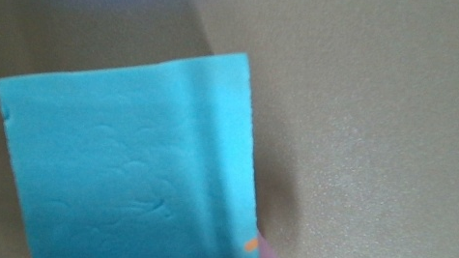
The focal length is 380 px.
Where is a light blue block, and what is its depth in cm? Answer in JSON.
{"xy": [131, 158], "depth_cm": 9.5}
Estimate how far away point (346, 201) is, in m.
0.159
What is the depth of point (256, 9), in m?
0.144
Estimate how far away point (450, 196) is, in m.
0.155
